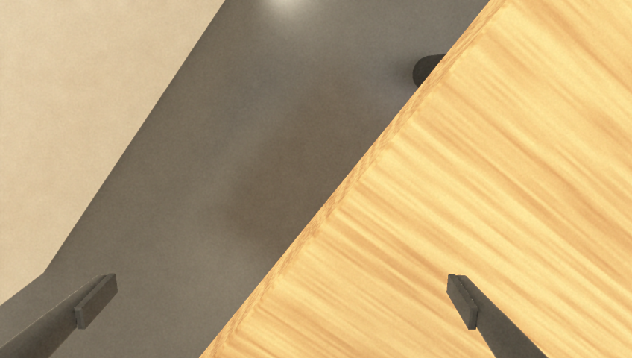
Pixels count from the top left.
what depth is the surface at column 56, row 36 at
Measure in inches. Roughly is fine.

19 inches.

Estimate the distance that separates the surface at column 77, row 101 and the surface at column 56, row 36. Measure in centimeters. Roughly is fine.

19 centimeters.

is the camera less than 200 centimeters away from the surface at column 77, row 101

Yes.

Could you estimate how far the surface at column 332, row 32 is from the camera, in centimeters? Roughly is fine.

102 centimeters.

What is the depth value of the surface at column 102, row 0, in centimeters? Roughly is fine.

53 centimeters.

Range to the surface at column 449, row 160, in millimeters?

205 millimeters.

